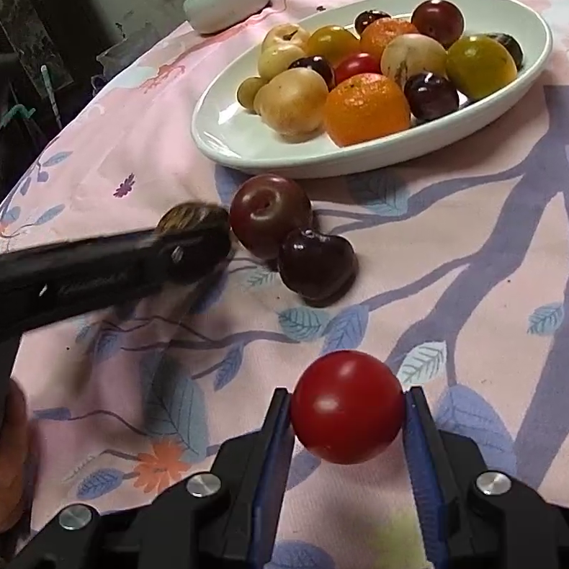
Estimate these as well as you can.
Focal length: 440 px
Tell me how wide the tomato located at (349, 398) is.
Looks like 2.9 centimetres.
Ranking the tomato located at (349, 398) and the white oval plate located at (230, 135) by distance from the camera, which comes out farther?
That's the white oval plate.
